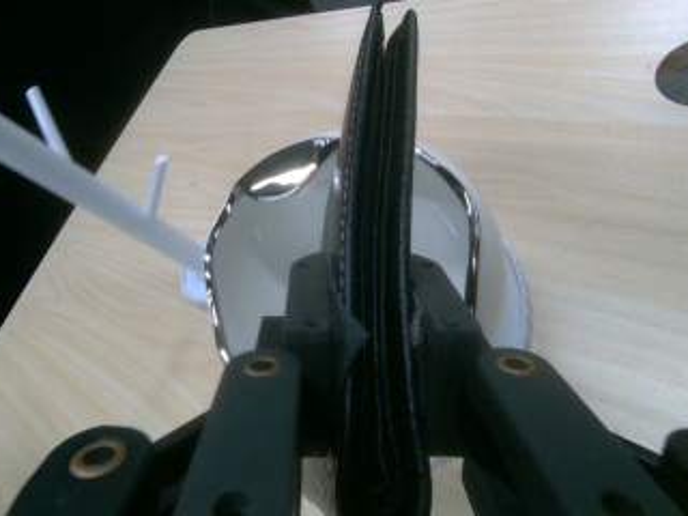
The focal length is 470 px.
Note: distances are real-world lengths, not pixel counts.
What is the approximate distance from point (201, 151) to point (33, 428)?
0.293 metres

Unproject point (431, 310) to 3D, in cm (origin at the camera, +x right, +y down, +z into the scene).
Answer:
(1.5, 0.9, 8.3)

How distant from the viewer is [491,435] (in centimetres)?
6.6

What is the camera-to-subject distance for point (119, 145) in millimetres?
531

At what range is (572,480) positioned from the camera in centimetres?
5.1

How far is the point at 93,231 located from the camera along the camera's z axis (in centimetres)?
48.1

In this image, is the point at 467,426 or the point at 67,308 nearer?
the point at 467,426

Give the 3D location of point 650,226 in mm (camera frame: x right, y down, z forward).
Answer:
(150, -15, 238)

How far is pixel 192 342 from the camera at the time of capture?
34.8 centimetres

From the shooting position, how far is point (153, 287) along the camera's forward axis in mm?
397

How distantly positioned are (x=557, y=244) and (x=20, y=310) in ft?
1.717

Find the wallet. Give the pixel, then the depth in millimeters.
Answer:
(381, 203), 89 millimeters

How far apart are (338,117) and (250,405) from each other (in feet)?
1.117

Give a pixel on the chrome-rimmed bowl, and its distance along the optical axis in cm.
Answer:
(261,231), 22.9 cm

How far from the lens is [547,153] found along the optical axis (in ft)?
0.915

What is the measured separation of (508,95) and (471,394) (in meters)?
0.281

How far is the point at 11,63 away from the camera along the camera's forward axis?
0.586 metres

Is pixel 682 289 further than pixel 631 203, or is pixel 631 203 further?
pixel 631 203

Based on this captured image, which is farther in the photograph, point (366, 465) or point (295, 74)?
point (295, 74)
